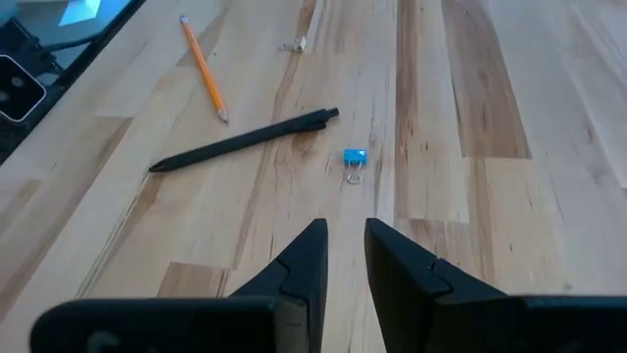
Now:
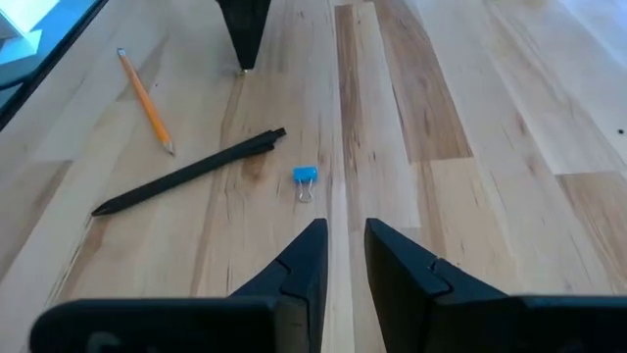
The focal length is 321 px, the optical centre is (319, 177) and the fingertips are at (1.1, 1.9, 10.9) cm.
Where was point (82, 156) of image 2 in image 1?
[143, 114]
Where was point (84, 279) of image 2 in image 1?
[139, 230]
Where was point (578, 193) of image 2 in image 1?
out of view
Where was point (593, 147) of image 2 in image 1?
out of view
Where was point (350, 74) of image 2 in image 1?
[408, 61]
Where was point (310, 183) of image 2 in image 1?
[359, 166]
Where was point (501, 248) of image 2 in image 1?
[552, 253]
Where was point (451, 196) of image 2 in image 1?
[503, 196]
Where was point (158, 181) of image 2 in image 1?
[211, 146]
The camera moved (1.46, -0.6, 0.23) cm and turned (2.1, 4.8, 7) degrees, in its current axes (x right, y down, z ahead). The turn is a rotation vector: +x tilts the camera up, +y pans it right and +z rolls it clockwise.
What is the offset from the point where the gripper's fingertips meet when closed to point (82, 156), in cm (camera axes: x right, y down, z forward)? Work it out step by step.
In image 1: (143, 114)
Lens distortion: small, but there's too little parallax to triangulate reliably
Estimated depth ≈ 26.1 cm
Right of the camera ≈ -19.5 cm
Down from the camera ≈ -1.8 cm
Offset = (right, down, depth) − fingertips = (-19.5, -1.8, 26.1) − (1.1, 1.9, 10.9) = (-20.6, -3.7, 15.2) cm
Would the fingertips close on that exact spot? no
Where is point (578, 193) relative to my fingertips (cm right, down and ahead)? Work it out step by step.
In image 1: out of view, so can't triangulate
Estimated depth ≈ 19.1 cm
Right of the camera ≈ 15.6 cm
Down from the camera ≈ 1.0 cm
Offset = (right, down, depth) − fingertips = (15.6, 1.0, 19.1) − (1.1, 1.9, 10.9) = (14.5, -0.9, 8.2) cm
Would the fingertips close on that exact spot? no
